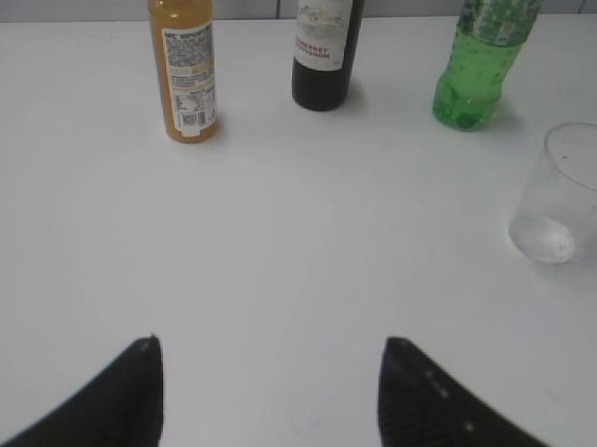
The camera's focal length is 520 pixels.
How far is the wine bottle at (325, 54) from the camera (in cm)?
50.2
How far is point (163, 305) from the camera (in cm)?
39.1
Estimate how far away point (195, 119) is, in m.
0.48
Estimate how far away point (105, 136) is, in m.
0.51
